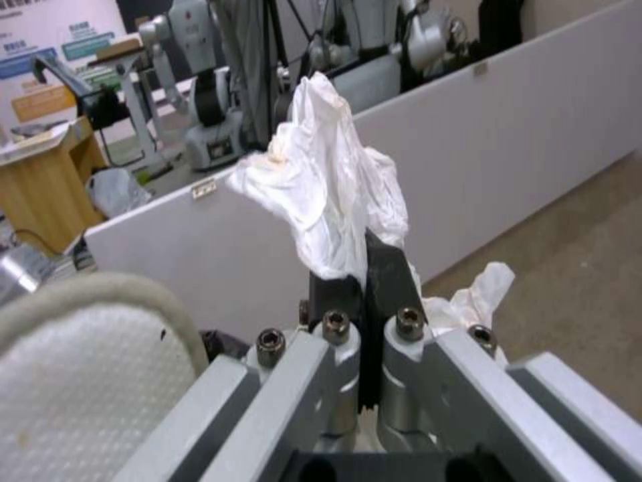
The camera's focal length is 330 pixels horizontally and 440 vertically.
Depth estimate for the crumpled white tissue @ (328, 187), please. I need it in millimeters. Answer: 113 millimeters
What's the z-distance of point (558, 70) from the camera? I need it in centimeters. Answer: 92.8 centimeters
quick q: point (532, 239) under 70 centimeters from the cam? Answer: no
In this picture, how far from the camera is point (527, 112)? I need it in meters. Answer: 0.917 meters
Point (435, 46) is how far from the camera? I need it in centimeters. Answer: 113.8 centimeters
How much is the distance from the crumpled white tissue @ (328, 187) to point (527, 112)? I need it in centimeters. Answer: 102.7 centimeters
